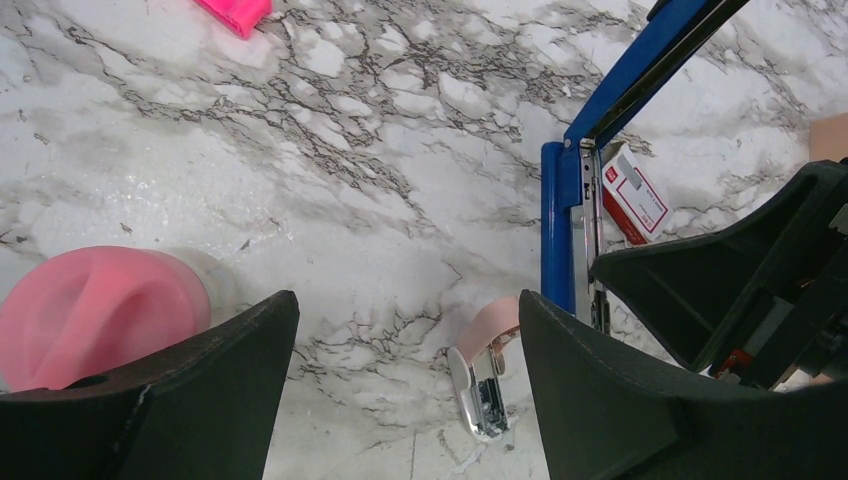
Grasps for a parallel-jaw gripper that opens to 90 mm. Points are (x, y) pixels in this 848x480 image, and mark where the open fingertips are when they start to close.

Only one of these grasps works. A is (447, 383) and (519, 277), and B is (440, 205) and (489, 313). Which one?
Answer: A

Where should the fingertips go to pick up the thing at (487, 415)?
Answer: [[440, 390], [513, 366]]

